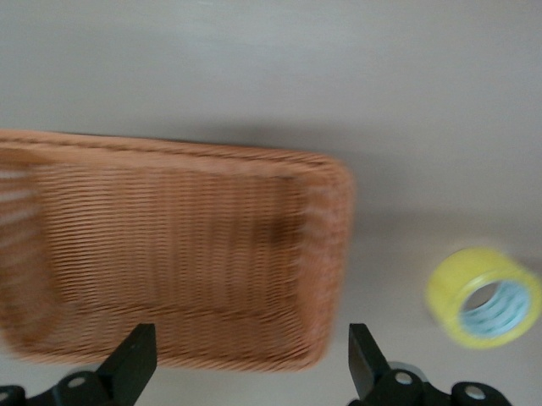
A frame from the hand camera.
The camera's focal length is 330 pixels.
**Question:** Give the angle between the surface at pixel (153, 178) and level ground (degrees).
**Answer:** 6

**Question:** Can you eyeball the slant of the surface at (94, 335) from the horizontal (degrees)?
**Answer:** 68

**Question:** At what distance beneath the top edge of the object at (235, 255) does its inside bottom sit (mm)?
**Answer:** 58

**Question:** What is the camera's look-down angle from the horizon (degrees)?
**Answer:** 70

